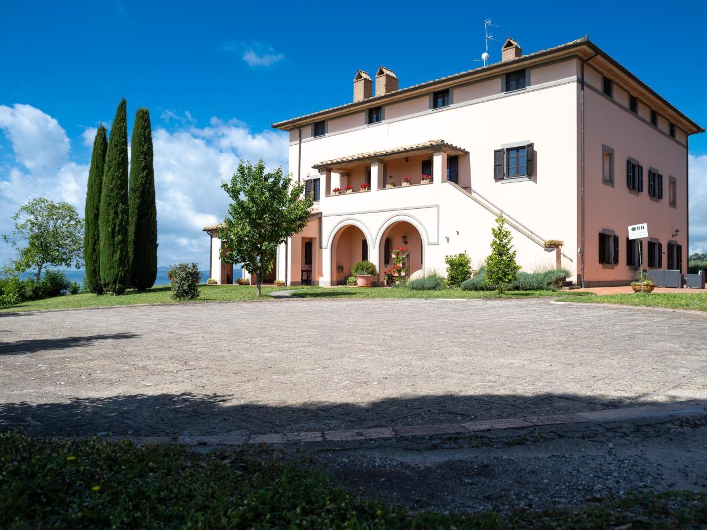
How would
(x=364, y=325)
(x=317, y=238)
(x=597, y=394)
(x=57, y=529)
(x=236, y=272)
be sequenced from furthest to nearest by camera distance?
1. (x=236, y=272)
2. (x=317, y=238)
3. (x=364, y=325)
4. (x=597, y=394)
5. (x=57, y=529)

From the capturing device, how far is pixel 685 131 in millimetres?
32399

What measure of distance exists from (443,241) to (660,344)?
16.5 metres

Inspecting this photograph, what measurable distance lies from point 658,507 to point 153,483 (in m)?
2.60

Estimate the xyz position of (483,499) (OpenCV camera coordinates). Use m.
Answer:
(0.71, 1.29, 2.81)

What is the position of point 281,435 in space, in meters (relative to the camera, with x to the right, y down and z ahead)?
(-0.52, 1.24, 3.73)

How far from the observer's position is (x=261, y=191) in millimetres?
19517

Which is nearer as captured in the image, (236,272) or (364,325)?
(364,325)

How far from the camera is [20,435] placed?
3470 millimetres

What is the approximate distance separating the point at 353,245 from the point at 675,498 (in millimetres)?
28735

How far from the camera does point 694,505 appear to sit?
8.45ft

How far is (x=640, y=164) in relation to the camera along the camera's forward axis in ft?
86.7

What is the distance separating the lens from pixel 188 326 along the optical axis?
1105 cm

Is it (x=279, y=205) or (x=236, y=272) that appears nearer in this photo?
(x=279, y=205)

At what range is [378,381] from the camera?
556 centimetres

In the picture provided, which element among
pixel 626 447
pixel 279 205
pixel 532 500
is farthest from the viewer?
pixel 279 205

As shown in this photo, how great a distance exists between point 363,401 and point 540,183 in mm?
20177

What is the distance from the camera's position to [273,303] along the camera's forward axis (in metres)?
17.8

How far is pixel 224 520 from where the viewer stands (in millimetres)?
2369

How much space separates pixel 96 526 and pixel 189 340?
6.66 meters

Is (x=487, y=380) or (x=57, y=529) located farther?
(x=487, y=380)

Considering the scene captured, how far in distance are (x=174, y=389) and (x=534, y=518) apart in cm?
386

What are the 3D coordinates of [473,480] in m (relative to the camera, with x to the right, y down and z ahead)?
(0.71, 1.28, 3.05)
